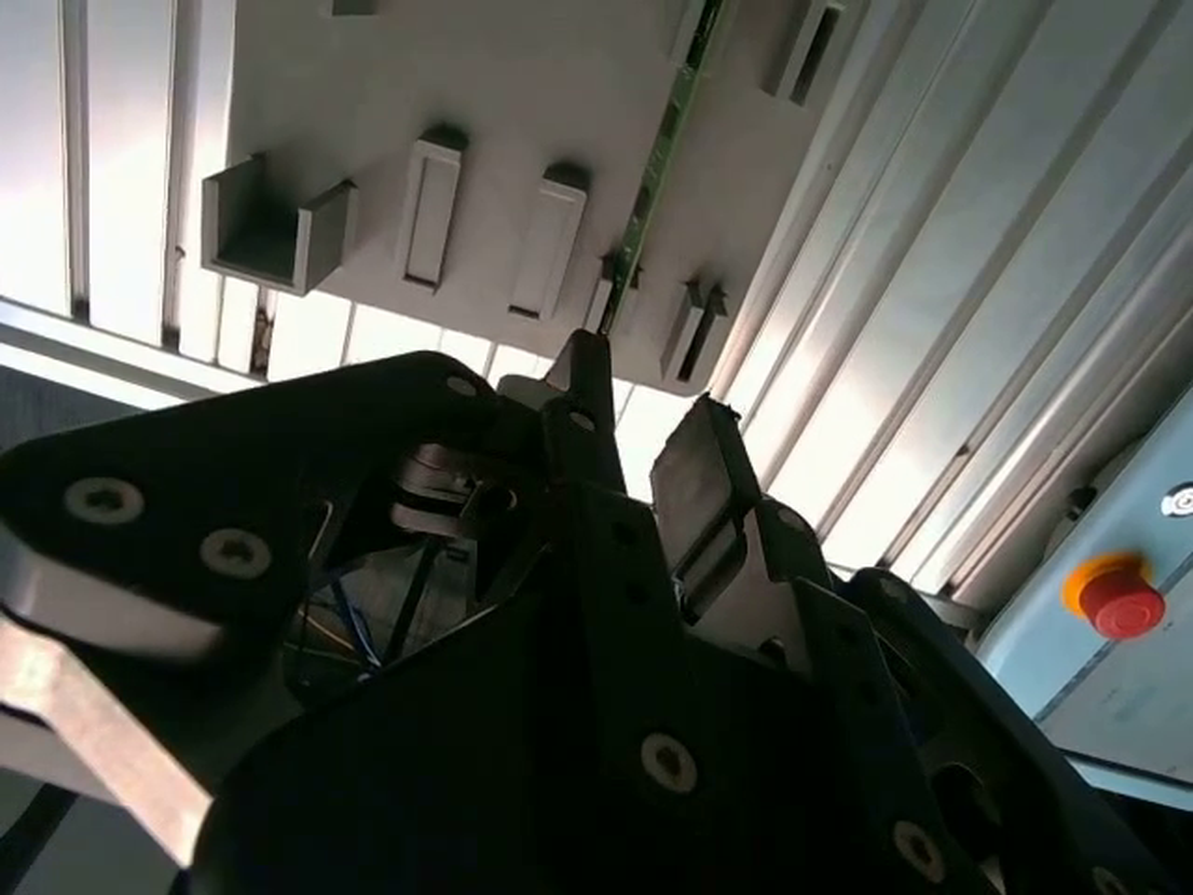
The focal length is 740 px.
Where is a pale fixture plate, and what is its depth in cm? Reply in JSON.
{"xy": [506, 96], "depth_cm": 26.3}
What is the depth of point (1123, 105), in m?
0.261
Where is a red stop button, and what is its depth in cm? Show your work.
Location: (1119, 597)
Edge pixels: (1093, 557), (1130, 639)
Size in pixels = sqrt((1130 - 1093)^2 + (639 - 557)^2) = 90 px
True size: about 3.6 cm
Distance from the camera = focal length * true size / size in pixels = 740 * 3.6 / 90 = 29.6 cm
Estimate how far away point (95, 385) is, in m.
0.343
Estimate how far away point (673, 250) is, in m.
0.290
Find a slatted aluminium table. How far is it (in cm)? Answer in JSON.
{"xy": [877, 301], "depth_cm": 30.4}
